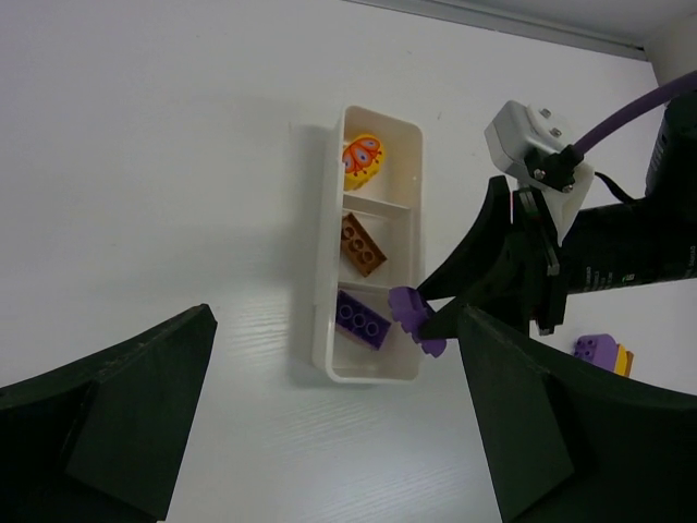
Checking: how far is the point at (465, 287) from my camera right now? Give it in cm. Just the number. 34.0
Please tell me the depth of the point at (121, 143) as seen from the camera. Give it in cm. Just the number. 38.2
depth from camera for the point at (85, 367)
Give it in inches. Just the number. 3.6
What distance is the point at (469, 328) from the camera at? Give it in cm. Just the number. 13.4
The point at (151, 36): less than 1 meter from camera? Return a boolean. true
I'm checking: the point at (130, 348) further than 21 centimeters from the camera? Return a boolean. false
